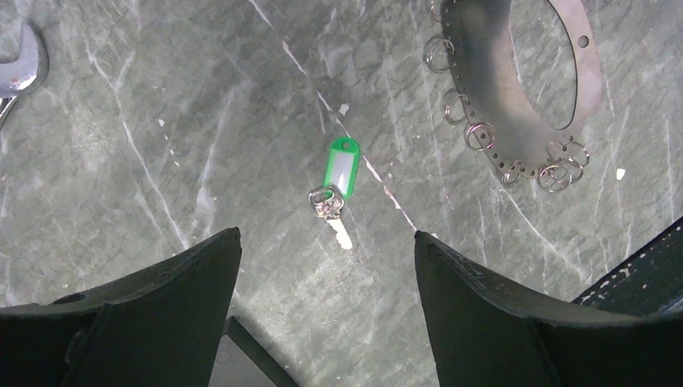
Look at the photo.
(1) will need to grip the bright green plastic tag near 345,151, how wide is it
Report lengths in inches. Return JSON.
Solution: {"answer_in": 0.9}
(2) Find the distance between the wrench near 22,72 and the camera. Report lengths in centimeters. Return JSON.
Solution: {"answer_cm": 21.6}
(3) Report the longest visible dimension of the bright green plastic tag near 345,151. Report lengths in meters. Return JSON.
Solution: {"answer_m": 0.037}
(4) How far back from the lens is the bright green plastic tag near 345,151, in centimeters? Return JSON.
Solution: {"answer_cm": 25.7}
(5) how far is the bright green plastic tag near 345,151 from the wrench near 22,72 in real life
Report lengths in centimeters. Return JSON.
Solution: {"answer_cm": 21.2}
